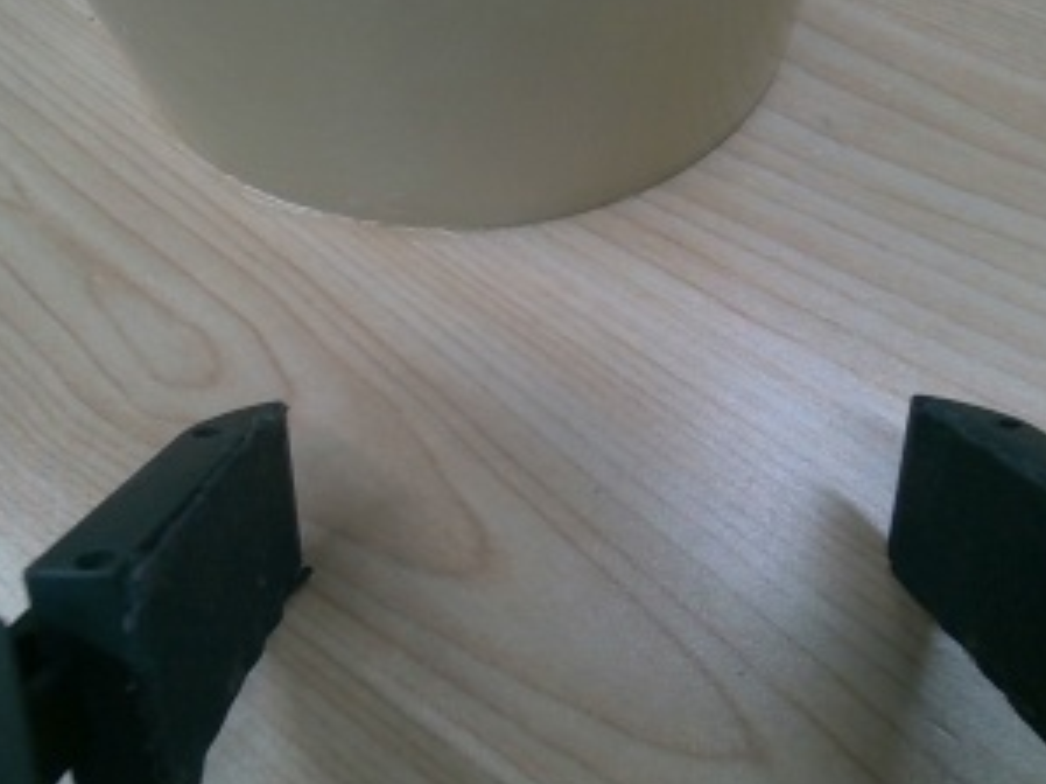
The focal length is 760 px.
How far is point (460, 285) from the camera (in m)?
0.123
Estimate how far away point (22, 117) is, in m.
0.142
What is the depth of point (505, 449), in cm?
10.9
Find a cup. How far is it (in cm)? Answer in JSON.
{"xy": [414, 96], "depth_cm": 10.4}
